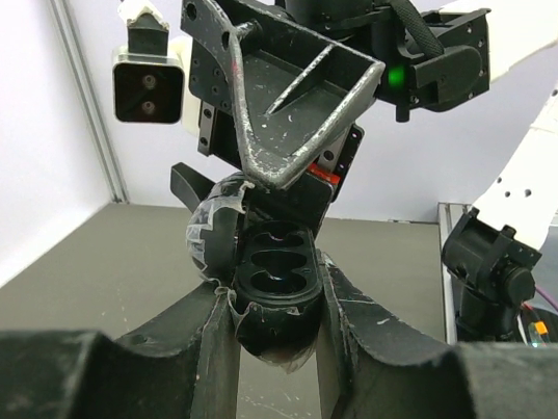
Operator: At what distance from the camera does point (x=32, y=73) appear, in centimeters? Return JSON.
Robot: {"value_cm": 75.3}
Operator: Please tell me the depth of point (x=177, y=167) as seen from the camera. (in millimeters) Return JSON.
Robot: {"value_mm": 253}
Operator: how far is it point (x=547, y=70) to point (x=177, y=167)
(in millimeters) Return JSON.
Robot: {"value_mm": 638}
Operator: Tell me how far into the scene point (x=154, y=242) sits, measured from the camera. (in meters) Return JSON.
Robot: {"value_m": 0.762}
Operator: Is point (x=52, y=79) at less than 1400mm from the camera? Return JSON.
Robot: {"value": true}
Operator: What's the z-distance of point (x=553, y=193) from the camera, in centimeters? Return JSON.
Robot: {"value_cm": 40.2}
